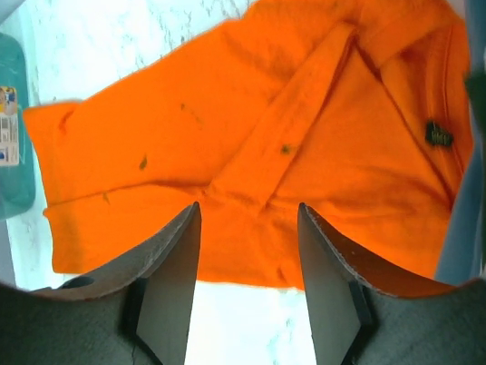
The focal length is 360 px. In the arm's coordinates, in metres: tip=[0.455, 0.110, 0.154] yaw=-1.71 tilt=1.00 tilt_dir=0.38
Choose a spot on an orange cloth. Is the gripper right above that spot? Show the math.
Orange cloth: pixel (304, 101)
Spot straight below the gripper: (362, 186)
Offset right in the picture ≈ -0.043 m
Offset up in the picture ≈ 0.064 m
Picture right, in the arm's axes = (cos(yaw), sin(yaw)) = (cos(-1.71), sin(-1.71)) = (-0.139, -0.990)
Picture up, in the arm's axes = (-sin(yaw), cos(yaw)) = (0.990, -0.139)
Move = offset right × picture right + offset up × picture up = -0.043 × (-0.139, -0.990) + 0.064 × (0.990, -0.139) = (0.069, 0.034) m
Target = tip + move = (0.455, 0.110) + (0.069, 0.034) = (0.524, 0.144) m
Length of the move = √(0.069² + 0.034²) = 0.077 m
Lined up (within 0.02 m)? 0.077 ≥ 0.02, so no
